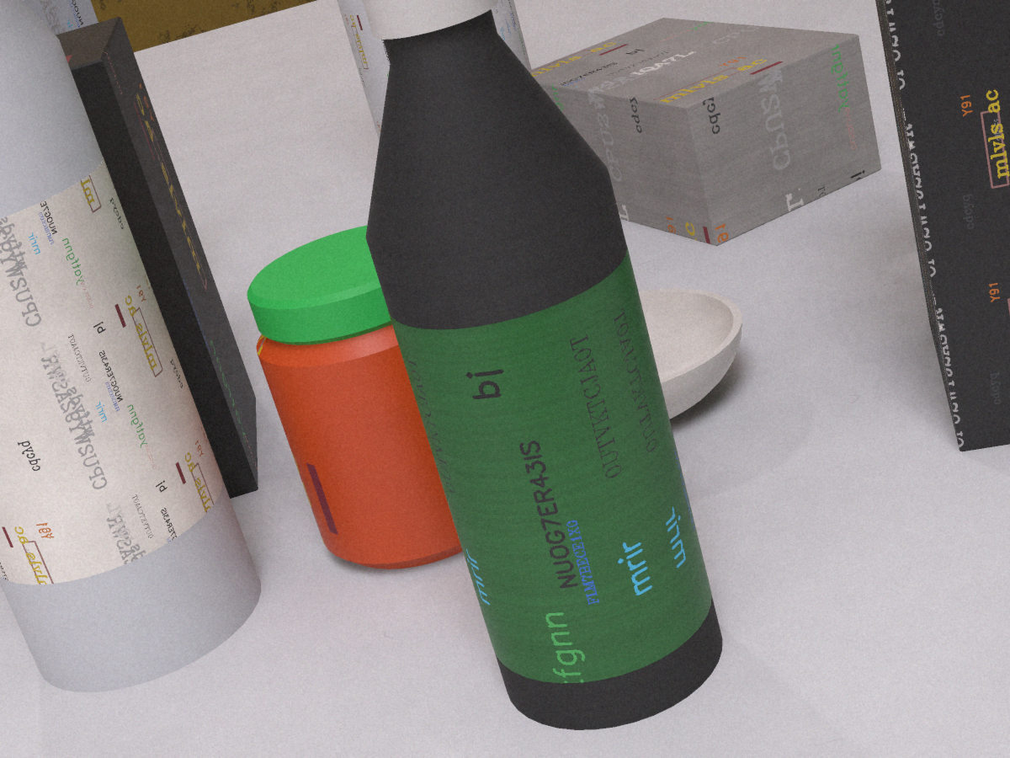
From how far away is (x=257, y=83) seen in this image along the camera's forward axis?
4.312ft

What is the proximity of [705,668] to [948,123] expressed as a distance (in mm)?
166

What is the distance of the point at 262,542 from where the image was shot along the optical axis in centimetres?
56.4

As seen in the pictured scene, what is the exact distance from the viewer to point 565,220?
14.48 inches

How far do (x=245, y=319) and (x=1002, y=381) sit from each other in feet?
1.34

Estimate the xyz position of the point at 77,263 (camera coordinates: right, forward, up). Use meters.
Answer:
(-0.121, 0.457, 0.033)

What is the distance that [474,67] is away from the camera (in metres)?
0.36

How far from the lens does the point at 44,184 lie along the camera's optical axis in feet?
1.47

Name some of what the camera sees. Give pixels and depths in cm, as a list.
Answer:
- box (719,120): 69.4 cm

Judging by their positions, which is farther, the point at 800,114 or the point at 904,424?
the point at 800,114

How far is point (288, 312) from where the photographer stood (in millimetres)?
486

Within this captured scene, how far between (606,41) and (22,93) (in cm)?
44.4

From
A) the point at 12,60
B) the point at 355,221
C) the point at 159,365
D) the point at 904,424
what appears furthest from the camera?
the point at 355,221

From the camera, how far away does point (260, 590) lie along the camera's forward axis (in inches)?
20.91

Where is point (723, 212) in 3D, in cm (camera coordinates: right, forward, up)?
(9.5, 70.7, 7.3)

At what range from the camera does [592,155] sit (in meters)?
0.38

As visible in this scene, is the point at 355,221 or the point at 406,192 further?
the point at 355,221

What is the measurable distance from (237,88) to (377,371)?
88.5 cm
